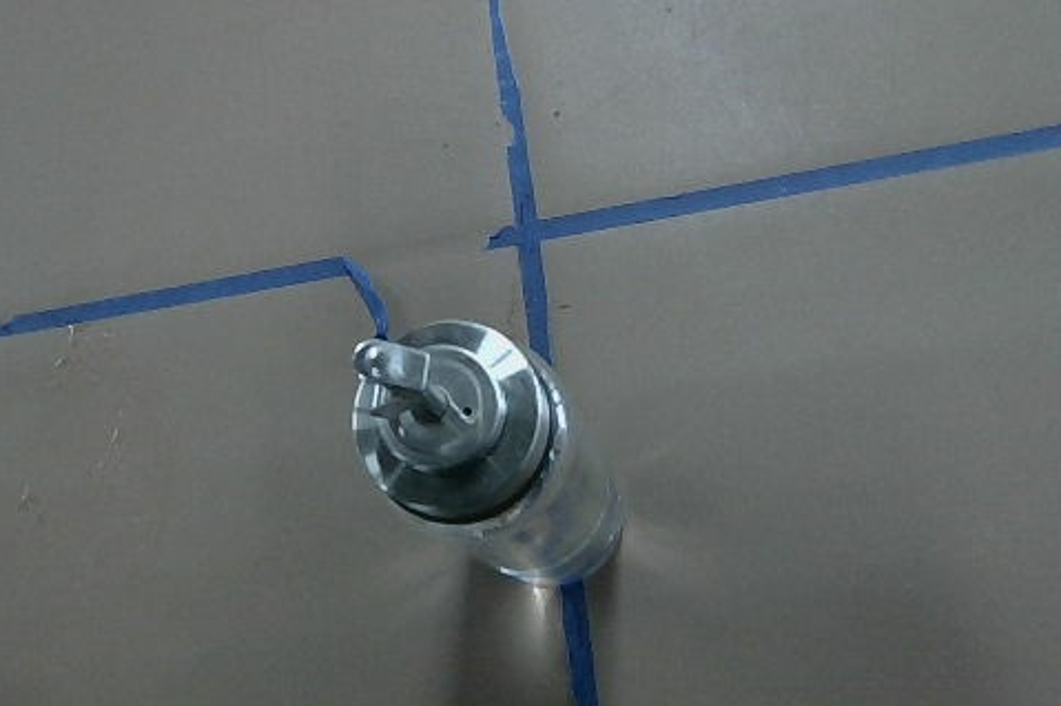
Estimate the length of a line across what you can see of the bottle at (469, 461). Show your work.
Real span ~ 5.3 cm
Edge pixels: (396, 504), (567, 405)
Span in pixels = sqrt((567 - 396)**2 + (504 - 405)**2) = 198 px
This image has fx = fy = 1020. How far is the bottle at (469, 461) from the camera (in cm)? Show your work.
Distance from the camera = focal length * real span / span in pixels = 1020 * 5.3 / 198 = 27.3 cm
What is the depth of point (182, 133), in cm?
51.9
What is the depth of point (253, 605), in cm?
42.5
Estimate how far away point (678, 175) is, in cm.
45.7
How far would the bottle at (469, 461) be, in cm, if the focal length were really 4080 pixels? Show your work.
Distance from the camera = focal length * real span / span in pixels = 4080 * 5.3 / 198 = 109.2 cm
